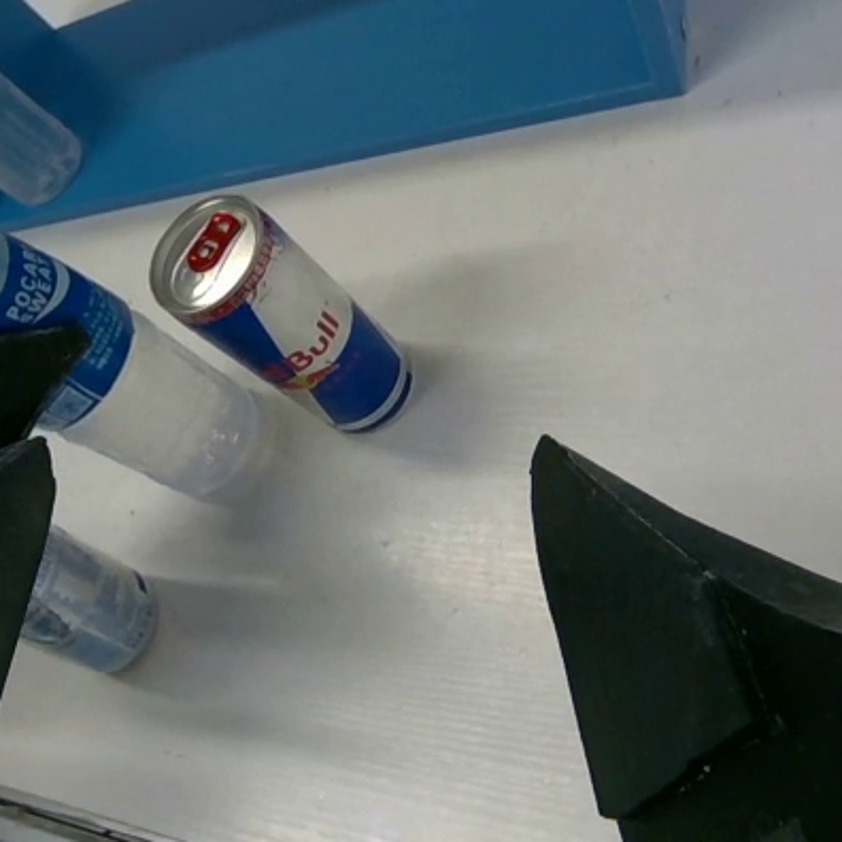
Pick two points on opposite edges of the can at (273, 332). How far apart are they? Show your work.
Real span ~ 4.9 cm
Edges: (247, 366), (324, 270)
Apparent span = sqrt((324 - 247)**2 + (366 - 270)**2) = 123 px
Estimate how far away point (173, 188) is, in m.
0.545
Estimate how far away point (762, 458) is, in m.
0.310
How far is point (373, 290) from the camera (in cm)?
43.5
